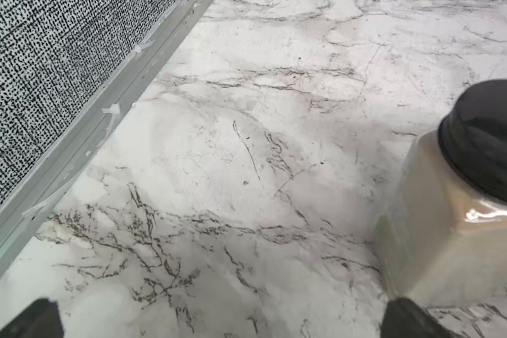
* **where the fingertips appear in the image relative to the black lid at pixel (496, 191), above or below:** below
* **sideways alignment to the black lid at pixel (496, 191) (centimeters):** right: 8.5
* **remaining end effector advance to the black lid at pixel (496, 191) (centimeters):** 2.1
